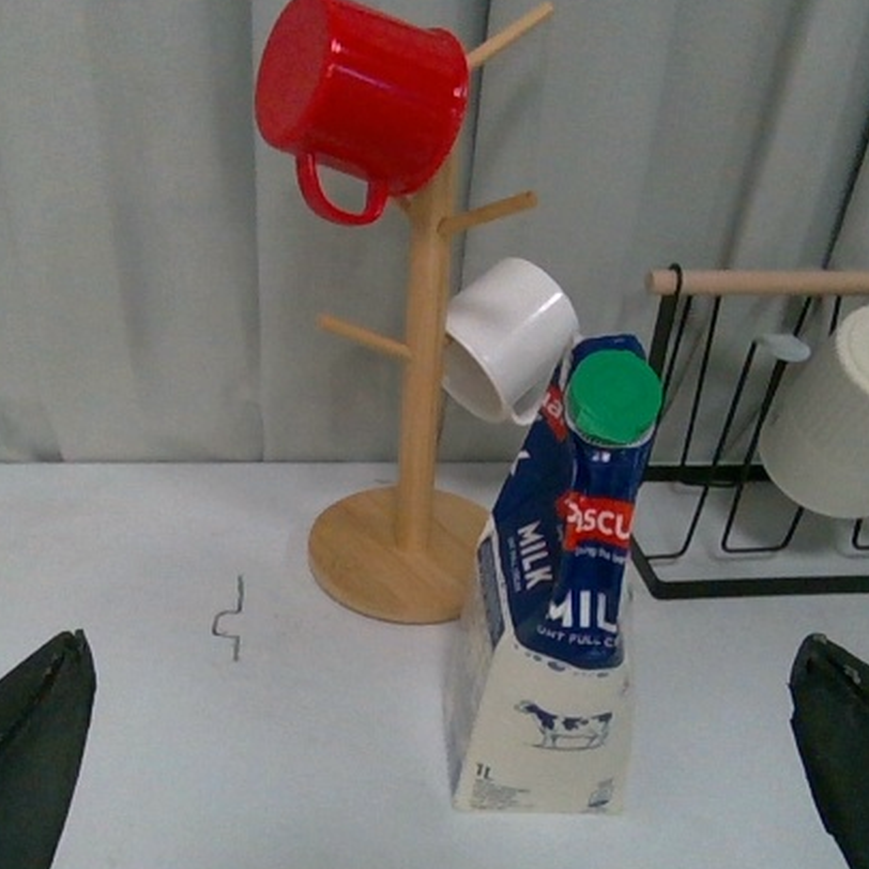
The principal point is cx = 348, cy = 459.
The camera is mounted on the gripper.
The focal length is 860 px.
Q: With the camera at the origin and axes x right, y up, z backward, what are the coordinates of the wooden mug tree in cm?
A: (2.8, -5.3, -51.7)
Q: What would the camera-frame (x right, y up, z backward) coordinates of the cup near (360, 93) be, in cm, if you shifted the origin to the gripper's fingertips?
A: (-0.4, 16.8, -23.7)
